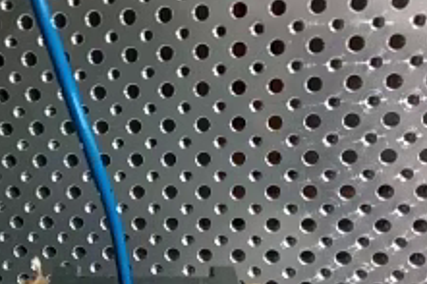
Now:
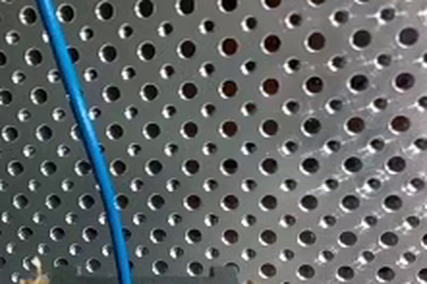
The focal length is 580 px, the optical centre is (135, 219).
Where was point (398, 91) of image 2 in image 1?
[381, 198]
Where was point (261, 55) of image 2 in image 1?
[266, 165]
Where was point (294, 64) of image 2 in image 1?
[293, 173]
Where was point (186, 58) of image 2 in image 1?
[202, 165]
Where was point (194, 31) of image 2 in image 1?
[209, 144]
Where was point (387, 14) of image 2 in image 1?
[370, 136]
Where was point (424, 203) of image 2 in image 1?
out of view
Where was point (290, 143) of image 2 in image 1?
[290, 237]
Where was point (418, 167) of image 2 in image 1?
[398, 260]
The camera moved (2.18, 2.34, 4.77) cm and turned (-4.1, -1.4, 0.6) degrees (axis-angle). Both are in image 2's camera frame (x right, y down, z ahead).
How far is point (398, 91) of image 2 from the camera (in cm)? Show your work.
Match in image 1: (381, 198)
Lens distortion: small
Corrected for the turn = (381, 198) rotated by (4.1, 1.4, -0.6) degrees = (399, 153)
Parallax in y = 153 - 91 = 62 px
Pixels from centre = 153 - 219 = -66 px
Depth = (focal length · move down - pixels from centre · move ahead) / parallax = (580 · 2.34 - (-66) · 4.77) / 62 = (1357.2 - (-314.82)) / 62 = 1672.02 / 62 = 27.0 cm
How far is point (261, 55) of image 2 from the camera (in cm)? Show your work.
Match in image 1: (266, 165)
Lens distortion: small
Corrected for the turn = (266, 165) rotated by (4.1, 1.4, -0.6) degrees = (281, 121)
Parallax in y = 121 - 55 = 66 px
Pixels from centre = 121 - 219 = -98 px
Depth = (focal length · move down - pixels from centre · move ahead) / parallax = (580 · 2.34 - (-98) · 4.77) / 66 = (1357.2 - (-467.46)) / 66 = 1824.66 / 66 = 27.6 cm
